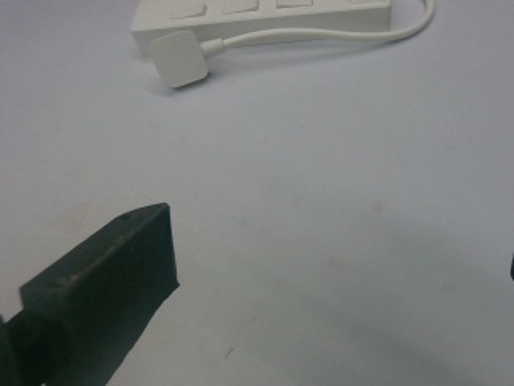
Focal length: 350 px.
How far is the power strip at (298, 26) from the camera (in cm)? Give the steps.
True span ~ 21.1 cm
Opposite edges: (132, 26), (389, 26)
Span in the image = 389 - 132 = 257 px
Depth = focal length * true span / span in the image = 350 * 21.1 / 257 = 28.7 cm
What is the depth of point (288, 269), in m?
0.190
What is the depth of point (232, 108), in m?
0.260
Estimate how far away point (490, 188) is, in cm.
20.6
